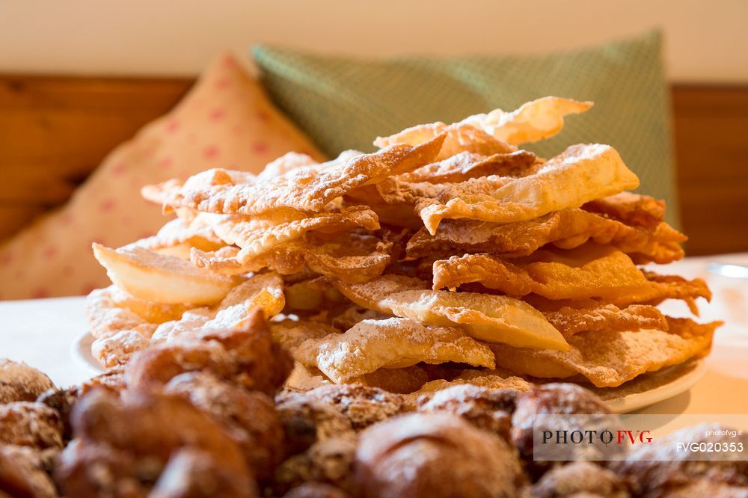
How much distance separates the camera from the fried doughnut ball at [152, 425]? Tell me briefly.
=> Depth: 358 mm.
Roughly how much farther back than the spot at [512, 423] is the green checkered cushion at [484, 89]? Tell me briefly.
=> Close to 904 mm.
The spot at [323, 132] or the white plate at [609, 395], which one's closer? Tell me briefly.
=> the white plate at [609, 395]
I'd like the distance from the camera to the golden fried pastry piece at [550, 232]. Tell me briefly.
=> About 558 mm.
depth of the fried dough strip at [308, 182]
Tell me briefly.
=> It's 571 mm away.
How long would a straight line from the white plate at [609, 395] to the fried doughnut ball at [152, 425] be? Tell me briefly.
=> roughly 258 mm
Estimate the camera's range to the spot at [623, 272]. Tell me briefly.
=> 585 mm, roughly.
